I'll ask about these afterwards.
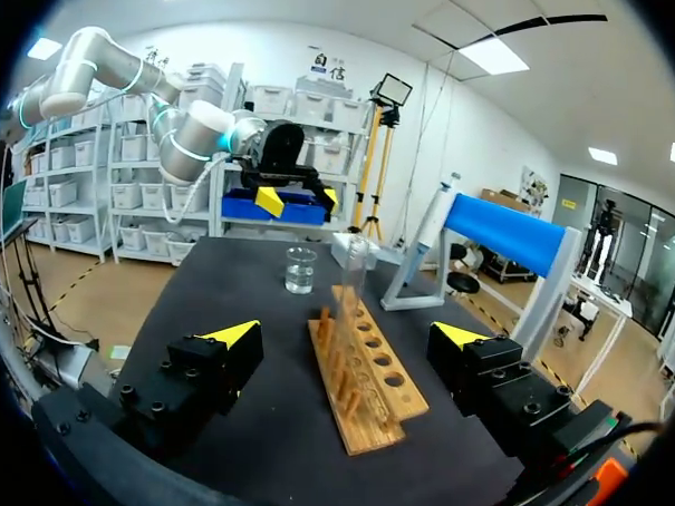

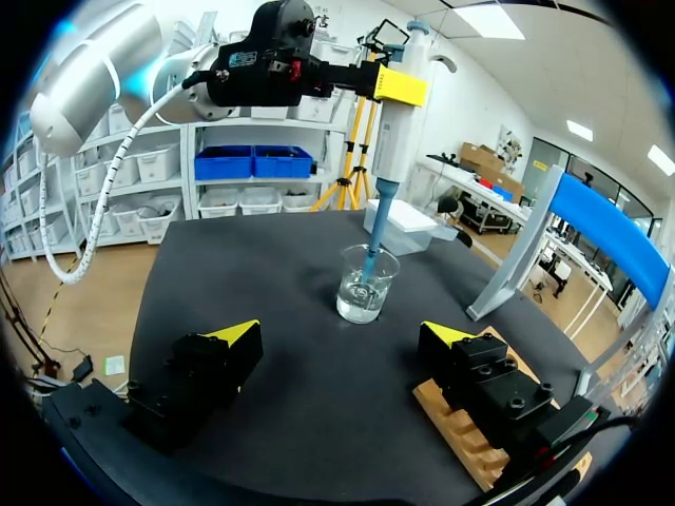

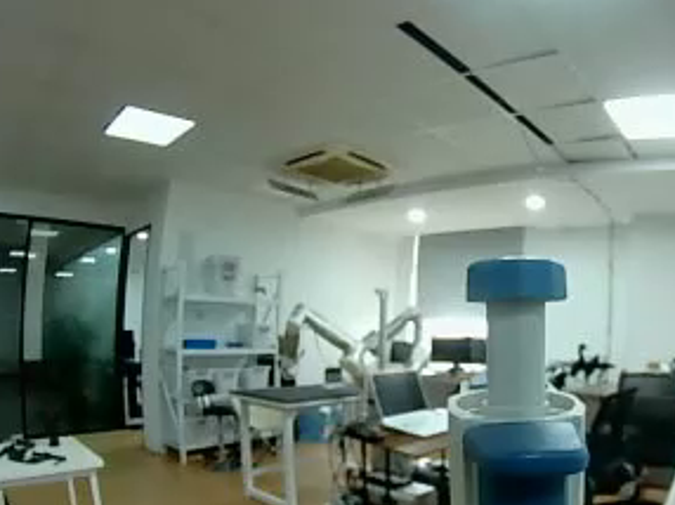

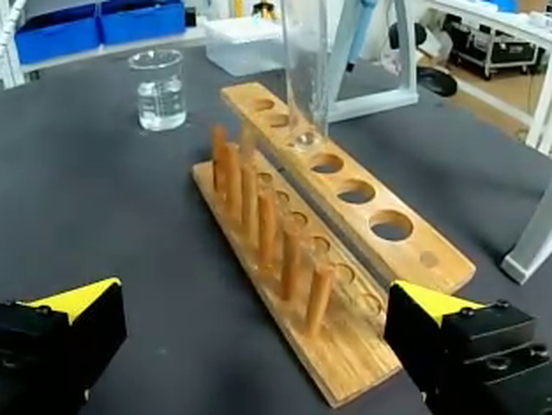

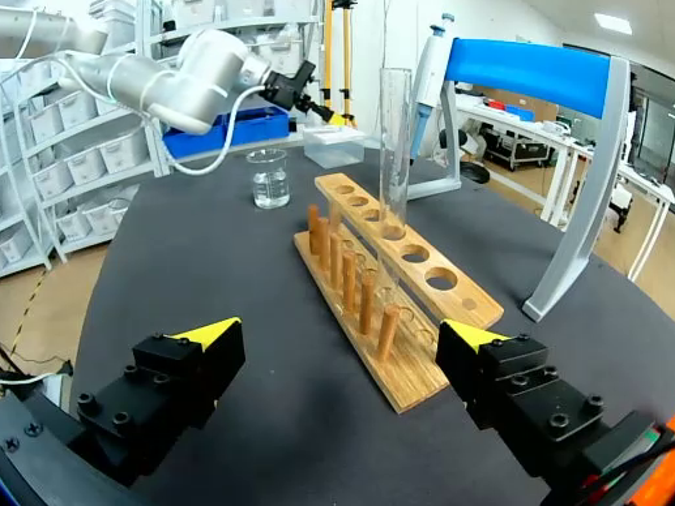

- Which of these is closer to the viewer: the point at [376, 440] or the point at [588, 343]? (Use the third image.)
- The point at [376, 440] is closer.
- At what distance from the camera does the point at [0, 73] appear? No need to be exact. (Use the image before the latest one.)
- 1.4 m from the camera.
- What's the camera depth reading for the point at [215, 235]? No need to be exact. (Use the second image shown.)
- Looks like 0.4 m.
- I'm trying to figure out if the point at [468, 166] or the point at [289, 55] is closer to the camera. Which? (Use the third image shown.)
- I'd say the point at [289, 55].
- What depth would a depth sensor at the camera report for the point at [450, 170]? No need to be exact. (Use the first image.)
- Close to 2.7 m.
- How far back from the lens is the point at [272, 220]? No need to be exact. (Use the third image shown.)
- Its depth is about 5.6 m.
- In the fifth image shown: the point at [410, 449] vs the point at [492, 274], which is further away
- That's the point at [492, 274].
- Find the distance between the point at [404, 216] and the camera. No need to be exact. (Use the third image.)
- 5.7 m or so.
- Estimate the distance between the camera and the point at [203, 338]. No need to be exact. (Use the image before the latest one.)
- Looks like 0.2 m.
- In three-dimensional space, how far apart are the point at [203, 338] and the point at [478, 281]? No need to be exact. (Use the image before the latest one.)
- It's about 0.2 m.
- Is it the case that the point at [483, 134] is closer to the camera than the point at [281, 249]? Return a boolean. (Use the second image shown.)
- False
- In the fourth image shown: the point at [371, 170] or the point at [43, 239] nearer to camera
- The nearer one is the point at [43, 239].
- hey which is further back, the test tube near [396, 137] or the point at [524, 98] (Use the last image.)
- Looks like the point at [524, 98].
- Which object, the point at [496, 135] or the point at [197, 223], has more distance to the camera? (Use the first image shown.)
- The point at [496, 135], it's more distant.
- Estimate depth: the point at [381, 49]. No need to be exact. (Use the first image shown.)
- 1.9 m from the camera.
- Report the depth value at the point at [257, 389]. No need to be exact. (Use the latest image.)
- About 0.2 m.
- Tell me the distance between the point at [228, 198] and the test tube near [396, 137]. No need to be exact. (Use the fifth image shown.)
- Approximately 0.4 m.
